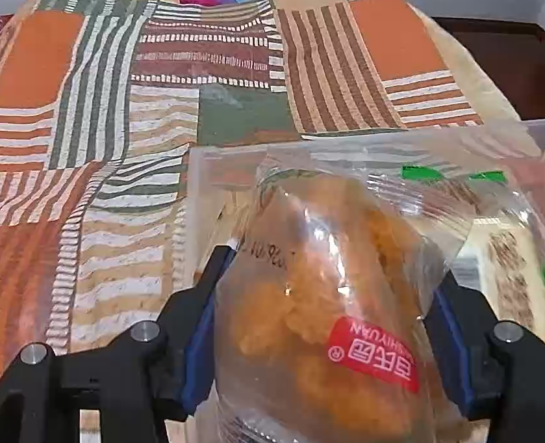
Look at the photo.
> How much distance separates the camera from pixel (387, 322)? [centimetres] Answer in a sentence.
Looking through the camera, pixel (387, 322) is about 8.1 centimetres away.
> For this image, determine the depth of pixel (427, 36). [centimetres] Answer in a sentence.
Along the camera's viewing axis, pixel (427, 36) is 48.5 centimetres out.
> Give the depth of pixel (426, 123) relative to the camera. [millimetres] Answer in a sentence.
Seen from the camera, pixel (426, 123) lies at a depth of 422 millimetres.
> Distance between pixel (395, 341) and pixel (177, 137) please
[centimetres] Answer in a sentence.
distance from pixel (395, 341) to pixel (177, 137) is roughly 35.7 centimetres
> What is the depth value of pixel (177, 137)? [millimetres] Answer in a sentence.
Pixel (177, 137) has a depth from the camera of 396 millimetres.
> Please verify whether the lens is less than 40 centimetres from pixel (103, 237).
Yes
